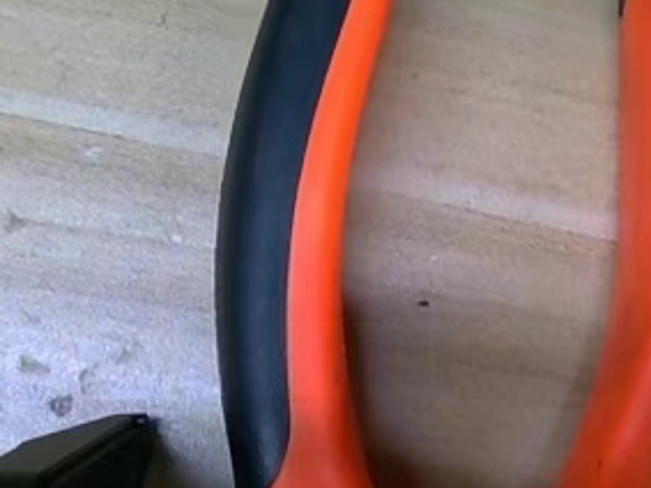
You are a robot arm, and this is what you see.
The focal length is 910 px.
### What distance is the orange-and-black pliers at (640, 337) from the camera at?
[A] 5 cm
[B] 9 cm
B

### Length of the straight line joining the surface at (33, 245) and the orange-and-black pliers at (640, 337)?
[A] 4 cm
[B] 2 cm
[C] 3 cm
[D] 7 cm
D

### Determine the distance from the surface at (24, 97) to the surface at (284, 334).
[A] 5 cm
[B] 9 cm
A

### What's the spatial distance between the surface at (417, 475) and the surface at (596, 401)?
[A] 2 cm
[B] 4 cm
A

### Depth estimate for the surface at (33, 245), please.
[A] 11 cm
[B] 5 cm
A

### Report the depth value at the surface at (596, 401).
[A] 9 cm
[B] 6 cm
A

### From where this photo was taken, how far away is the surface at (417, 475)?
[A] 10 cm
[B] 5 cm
A

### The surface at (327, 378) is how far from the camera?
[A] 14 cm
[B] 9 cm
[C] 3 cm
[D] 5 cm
B

